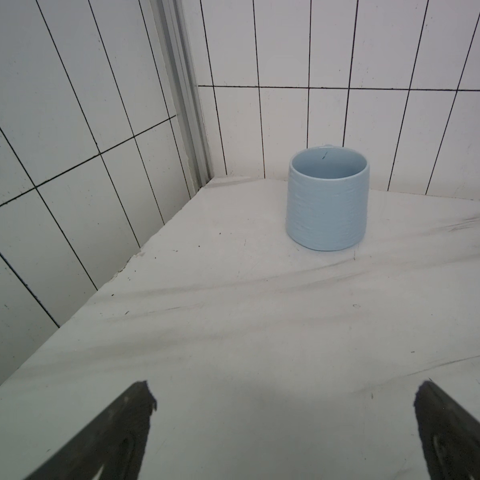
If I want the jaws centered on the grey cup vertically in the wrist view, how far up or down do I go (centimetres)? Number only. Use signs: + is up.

+0.8

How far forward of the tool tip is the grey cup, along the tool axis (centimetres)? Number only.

20.9

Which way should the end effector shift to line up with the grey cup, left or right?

right

